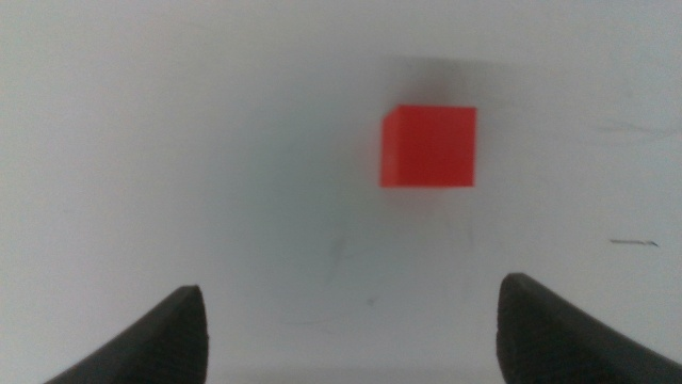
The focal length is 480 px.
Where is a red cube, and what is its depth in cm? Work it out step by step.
Location: (428, 146)
Opposite edges: (427, 187), (429, 106)
Apparent size = √((429 - 427)² + (187 - 106)²) = 81 px
True size ≈ 4.6 cm
Distance = focal length × true size / apparent size = 480 × 4.6 / 81 = 27.3 cm
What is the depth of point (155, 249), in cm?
31.0
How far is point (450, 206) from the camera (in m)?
0.330
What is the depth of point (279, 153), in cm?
31.8
